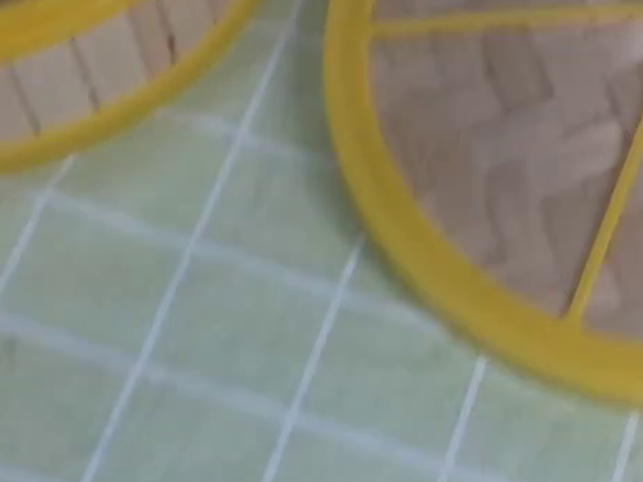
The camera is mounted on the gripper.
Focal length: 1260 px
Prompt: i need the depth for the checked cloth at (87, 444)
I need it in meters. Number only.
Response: 0.380

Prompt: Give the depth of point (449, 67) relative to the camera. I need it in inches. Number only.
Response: 15.7

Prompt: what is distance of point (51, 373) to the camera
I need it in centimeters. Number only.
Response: 39.0

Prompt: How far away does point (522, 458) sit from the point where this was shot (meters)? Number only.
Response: 0.371

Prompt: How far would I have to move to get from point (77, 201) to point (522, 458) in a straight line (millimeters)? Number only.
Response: 163

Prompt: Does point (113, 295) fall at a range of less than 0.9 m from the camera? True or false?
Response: true

